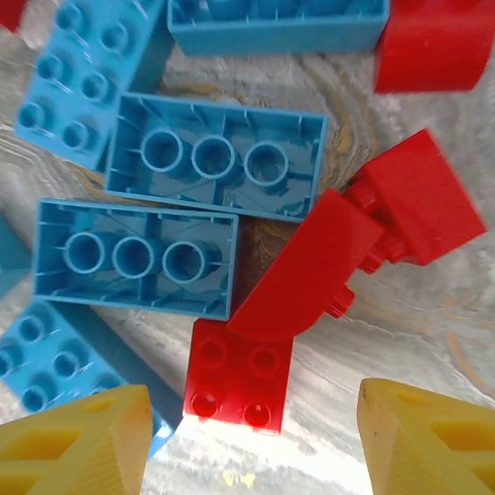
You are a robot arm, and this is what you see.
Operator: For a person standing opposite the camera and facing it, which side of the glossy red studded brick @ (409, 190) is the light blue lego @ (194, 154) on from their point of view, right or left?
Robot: right
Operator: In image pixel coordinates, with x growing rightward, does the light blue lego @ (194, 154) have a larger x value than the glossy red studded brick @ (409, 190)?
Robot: no
